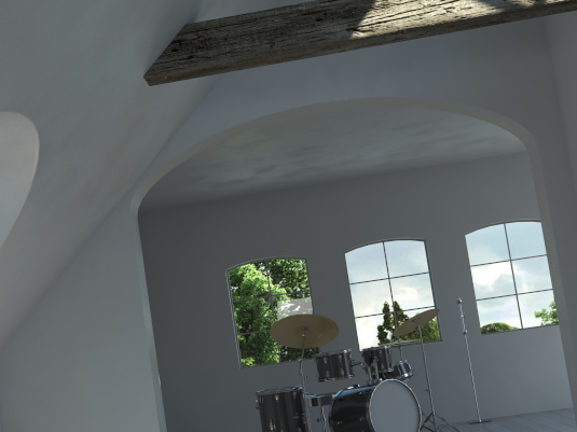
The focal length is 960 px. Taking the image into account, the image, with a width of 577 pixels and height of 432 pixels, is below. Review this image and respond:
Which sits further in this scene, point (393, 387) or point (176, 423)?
point (176, 423)

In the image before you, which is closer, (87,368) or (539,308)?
(87,368)

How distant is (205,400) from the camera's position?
36.2 feet

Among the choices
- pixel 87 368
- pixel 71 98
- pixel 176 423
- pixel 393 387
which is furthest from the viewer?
pixel 176 423

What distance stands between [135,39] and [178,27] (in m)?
0.45

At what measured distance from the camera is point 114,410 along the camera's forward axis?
234 inches

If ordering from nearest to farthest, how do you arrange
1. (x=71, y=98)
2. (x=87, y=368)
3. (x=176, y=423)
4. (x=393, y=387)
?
(x=71, y=98) → (x=87, y=368) → (x=393, y=387) → (x=176, y=423)

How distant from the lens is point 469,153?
35.6 ft

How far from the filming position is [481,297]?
11191 mm

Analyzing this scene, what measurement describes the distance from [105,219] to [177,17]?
1.75 metres

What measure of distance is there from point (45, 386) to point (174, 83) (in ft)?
6.97

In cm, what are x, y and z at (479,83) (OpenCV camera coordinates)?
(118, -82, 615)

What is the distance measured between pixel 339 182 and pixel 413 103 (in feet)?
16.5

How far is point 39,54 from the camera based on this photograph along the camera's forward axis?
147 inches

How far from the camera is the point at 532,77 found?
6.14 meters

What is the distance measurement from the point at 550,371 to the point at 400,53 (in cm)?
594

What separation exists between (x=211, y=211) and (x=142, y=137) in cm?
573

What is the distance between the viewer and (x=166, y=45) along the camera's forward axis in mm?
4935

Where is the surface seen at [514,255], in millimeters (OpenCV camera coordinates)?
(2578, 466, 11246)

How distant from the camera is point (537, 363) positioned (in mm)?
10975

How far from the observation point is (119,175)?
571 centimetres

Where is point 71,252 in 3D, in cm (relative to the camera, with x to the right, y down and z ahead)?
(-137, 23, 594)
